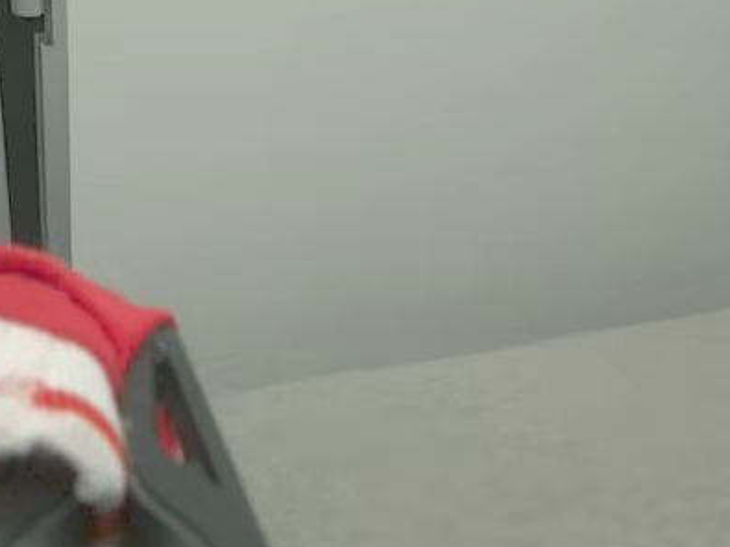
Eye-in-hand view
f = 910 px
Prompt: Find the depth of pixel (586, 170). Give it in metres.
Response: Roughly 0.849 m.

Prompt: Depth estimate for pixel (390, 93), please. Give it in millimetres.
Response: Approximately 703 mm.

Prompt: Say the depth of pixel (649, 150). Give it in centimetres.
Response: It's roughly 87.2 cm from the lens.

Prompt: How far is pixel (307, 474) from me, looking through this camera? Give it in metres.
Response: It's 0.386 m away.

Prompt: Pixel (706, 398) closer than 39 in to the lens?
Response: yes

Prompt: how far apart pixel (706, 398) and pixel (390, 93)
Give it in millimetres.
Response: Somewhere around 335 mm.

